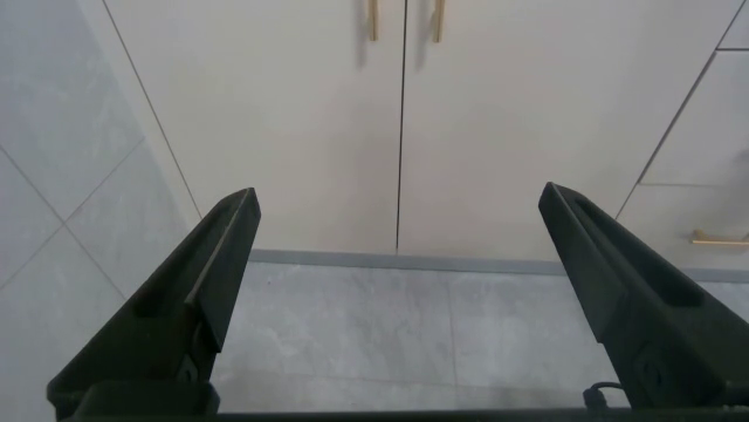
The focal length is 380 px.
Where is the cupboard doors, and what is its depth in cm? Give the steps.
Position in the image: (293, 117)
Edges: (163, 126), (398, 126)
Apparent size = 398 - 163 = 235 px
Physical size ≈ 38.0 cm
Distance from the camera = focal length × physical size / apparent size = 380 × 38.0 / 235 = 61.4 cm
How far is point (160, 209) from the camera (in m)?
0.677
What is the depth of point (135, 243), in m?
0.615
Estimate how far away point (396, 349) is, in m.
0.766
